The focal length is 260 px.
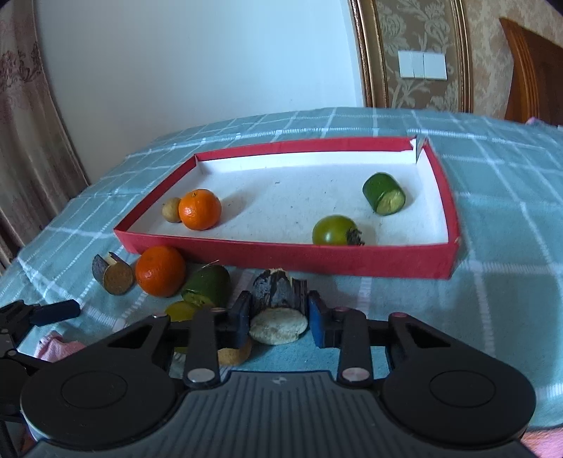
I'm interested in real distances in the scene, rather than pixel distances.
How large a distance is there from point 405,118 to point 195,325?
0.526 metres

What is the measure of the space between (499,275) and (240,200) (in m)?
0.264

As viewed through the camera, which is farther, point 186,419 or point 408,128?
point 408,128

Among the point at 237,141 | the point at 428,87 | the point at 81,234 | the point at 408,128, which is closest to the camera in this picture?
the point at 81,234

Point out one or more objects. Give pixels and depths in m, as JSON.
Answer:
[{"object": "red tray", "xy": [352, 262], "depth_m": 0.167}, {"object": "green tomato", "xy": [334, 231], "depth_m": 0.179}]

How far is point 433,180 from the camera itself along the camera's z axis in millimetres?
223

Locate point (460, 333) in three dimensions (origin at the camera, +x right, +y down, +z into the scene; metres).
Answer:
(0.111, 0.060, 0.124)

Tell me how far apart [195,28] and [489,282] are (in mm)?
972

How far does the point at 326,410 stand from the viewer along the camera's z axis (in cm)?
4.5

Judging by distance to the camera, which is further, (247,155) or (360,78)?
(360,78)

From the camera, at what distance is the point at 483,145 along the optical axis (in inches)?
12.20

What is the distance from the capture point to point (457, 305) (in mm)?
140

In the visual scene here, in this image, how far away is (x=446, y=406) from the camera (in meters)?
0.040

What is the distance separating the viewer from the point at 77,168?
920 mm

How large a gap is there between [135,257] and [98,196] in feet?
0.998

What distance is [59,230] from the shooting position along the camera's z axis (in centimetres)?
37.5

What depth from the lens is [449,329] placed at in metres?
0.130

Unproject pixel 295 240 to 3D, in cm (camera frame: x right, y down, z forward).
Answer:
(1.4, 0.4, 22.3)
